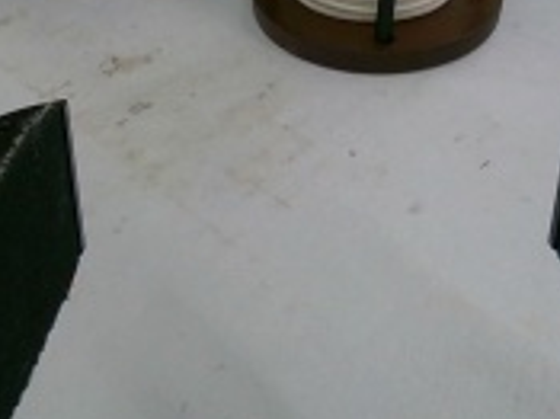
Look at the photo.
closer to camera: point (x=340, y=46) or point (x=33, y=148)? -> point (x=33, y=148)
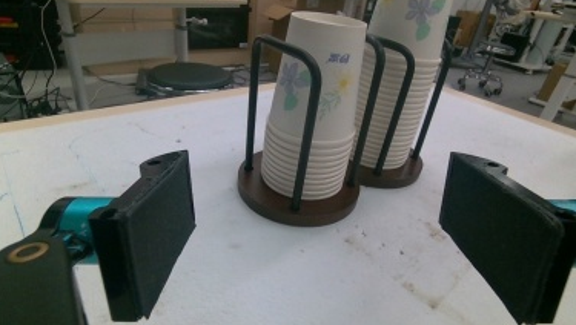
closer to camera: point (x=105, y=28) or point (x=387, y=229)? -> point (x=387, y=229)
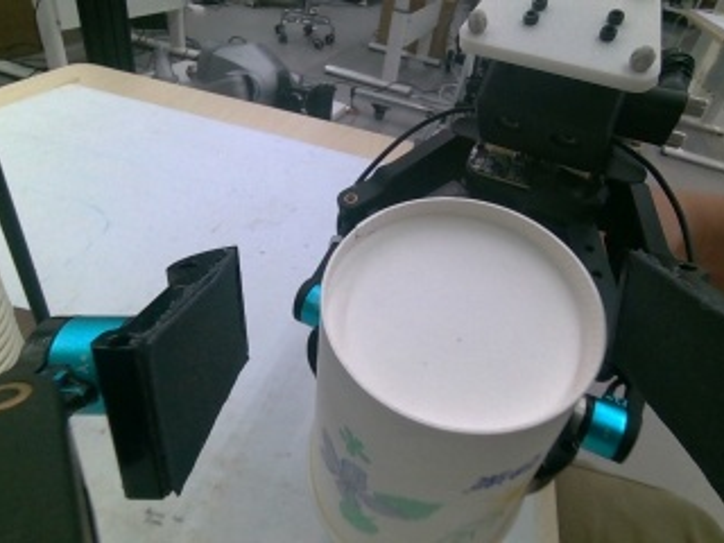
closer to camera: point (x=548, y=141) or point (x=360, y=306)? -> point (x=360, y=306)
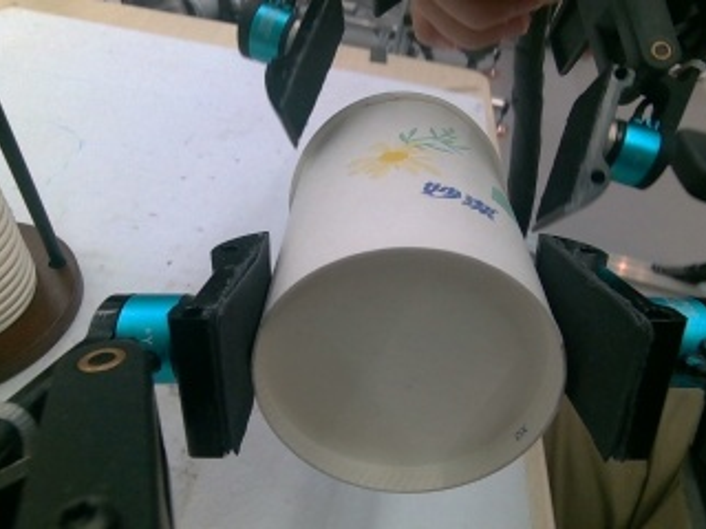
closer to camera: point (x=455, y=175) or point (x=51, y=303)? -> point (x=455, y=175)
